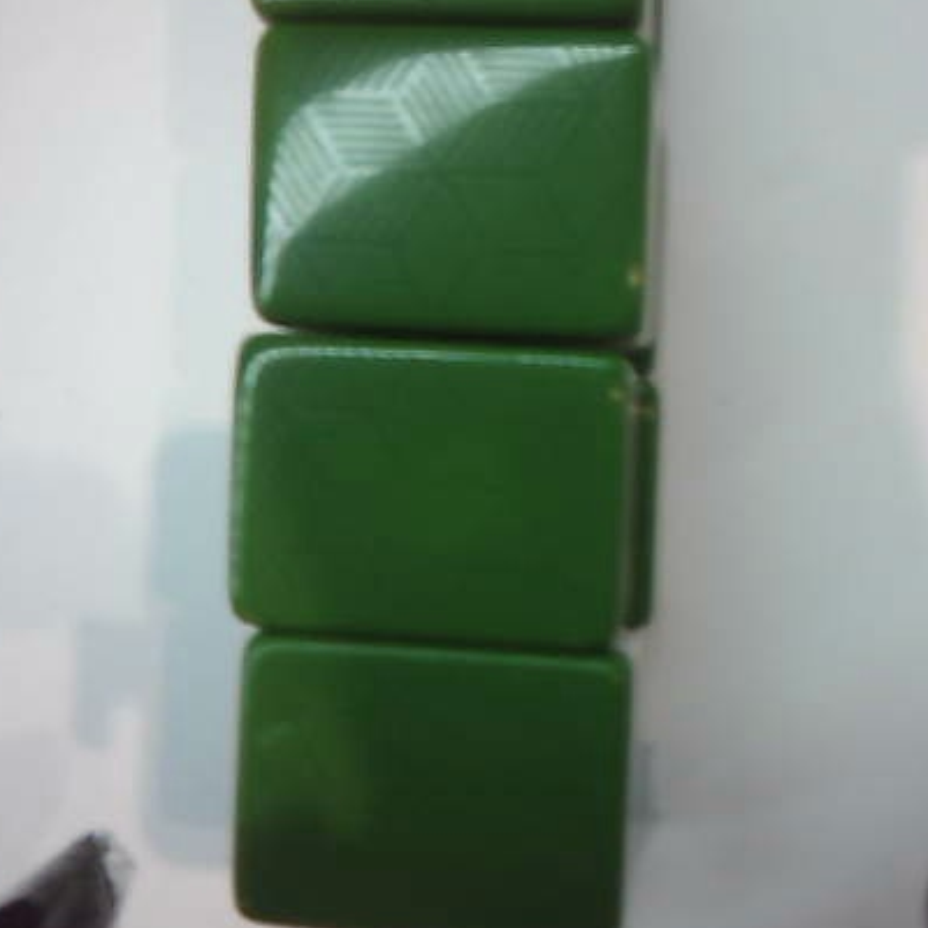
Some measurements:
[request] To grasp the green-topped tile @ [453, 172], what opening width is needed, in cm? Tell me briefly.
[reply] The real width of the green-topped tile @ [453, 172] is roughly 4.2 cm.
